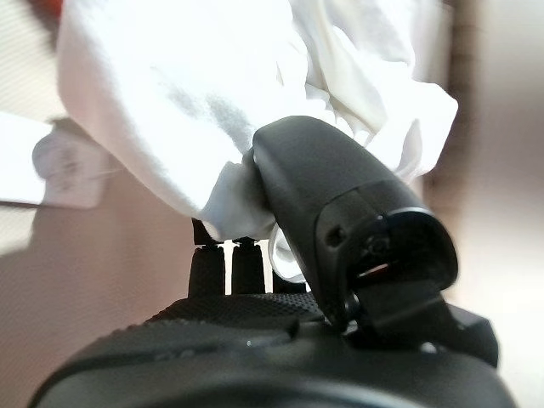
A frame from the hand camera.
How far is the point at (x=384, y=331) from where the picture was taken? Answer: about 1.9 inches
Is the point at (x=131, y=181) set back farther from the camera than the point at (x=411, y=336)? (Y/N) Answer: Y
What is the Euclidean distance between the point at (x=384, y=331) and the point at (x=131, y=181)? Answer: about 11.7 inches
